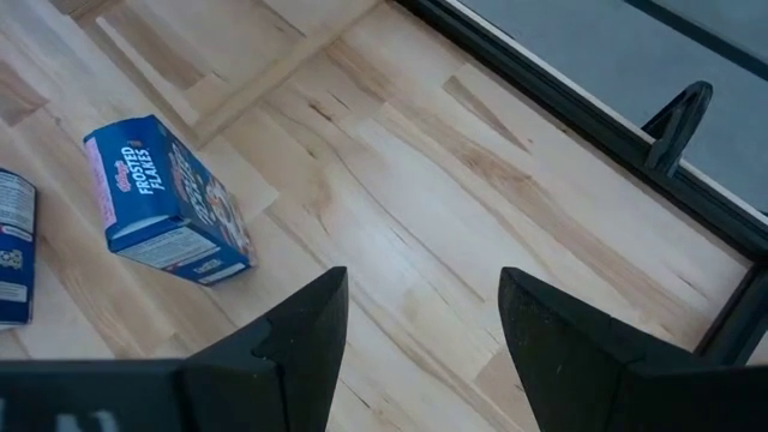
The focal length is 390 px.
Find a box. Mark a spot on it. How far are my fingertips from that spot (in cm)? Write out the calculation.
Where the fingertips would meet: pixel (427, 284), depth ≈ 10.9 cm
Box: pixel (174, 227), depth ≈ 20.1 cm
Ahead = object depth − fingertip depth = 20.1 − 10.9 = 9.2 cm
Right of the fingertips ≈ -12.3 cm
Down from the fingertips ≈ -1.4 cm
Straight-line distance = √(ahead² + right² + down²) = √(9.2² + (-12.3)² + (-1.4)²) = 15.4 cm
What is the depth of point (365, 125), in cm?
35.6
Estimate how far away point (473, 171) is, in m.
0.34
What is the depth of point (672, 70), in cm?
140.0
